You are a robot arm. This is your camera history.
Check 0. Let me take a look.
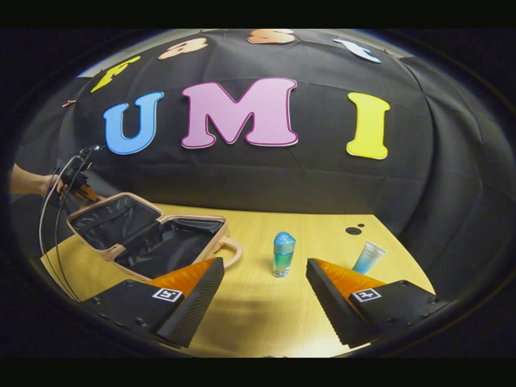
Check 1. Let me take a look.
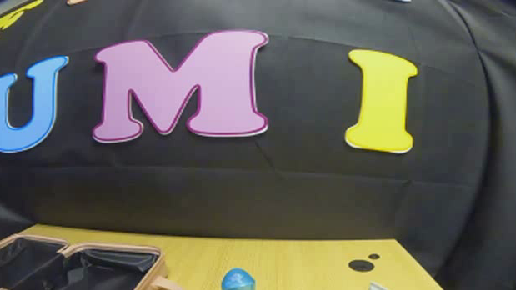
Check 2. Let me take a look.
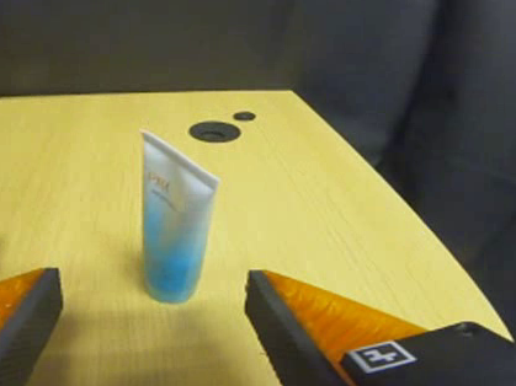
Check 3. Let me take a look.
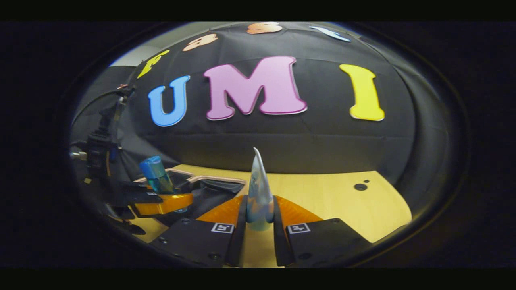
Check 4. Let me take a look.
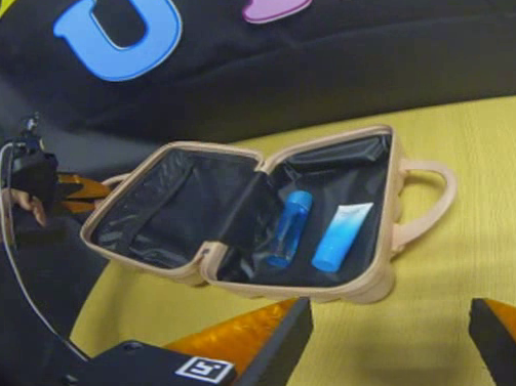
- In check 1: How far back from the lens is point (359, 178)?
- 20.4 in
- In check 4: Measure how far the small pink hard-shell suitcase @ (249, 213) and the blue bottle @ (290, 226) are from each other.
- 2.8 in
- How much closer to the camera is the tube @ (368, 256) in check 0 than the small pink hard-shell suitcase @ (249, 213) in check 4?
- 9.6 in
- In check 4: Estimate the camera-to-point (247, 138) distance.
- 28.8 in
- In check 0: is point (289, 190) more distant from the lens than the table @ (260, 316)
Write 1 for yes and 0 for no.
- 1
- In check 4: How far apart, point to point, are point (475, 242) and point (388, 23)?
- 15.4 in
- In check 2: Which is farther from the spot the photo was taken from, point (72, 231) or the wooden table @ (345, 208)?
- the wooden table @ (345, 208)
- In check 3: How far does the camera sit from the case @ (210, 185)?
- 15.8 in
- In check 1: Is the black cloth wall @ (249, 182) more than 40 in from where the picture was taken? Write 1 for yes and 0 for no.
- 0
